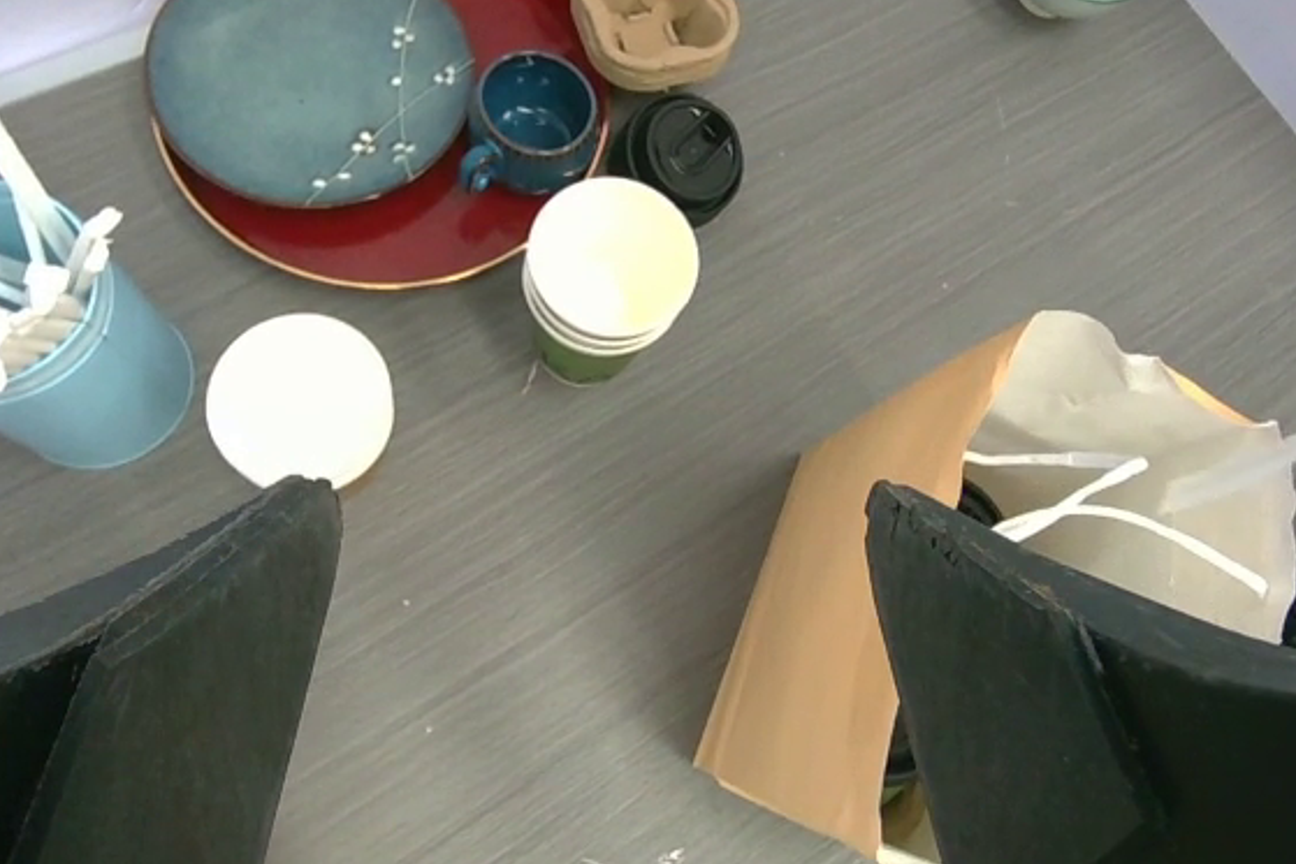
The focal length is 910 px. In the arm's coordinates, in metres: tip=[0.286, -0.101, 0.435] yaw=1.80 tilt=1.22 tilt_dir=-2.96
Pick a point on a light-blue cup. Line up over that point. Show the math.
Light-blue cup: pixel (75, 381)
Spot straight below the gripper: (515, 648)
Offset right in the image ≈ -0.215 m
Offset up in the image ≈ 0.111 m
Image right, in the arm's axes = (cos(yaw), sin(yaw)) = (cos(1.80), sin(1.80)) = (-0.227, 0.974)
Image up, in the arm's axes = (-sin(yaw), cos(yaw)) = (-0.974, -0.227)
Move = offset right × image right + offset up × image up = -0.215 × (-0.227, 0.974) + 0.111 × (-0.974, -0.227) = (-0.059, -0.235) m
Target = tip + move = (0.286, -0.101) + (-0.059, -0.235) = (0.227, -0.336) m
Distance to move = √((-0.059)² + (-0.235)²) = 0.242 m
Lined up before the move (within 0.02 m)? 0.242 ≥ 0.02, so no
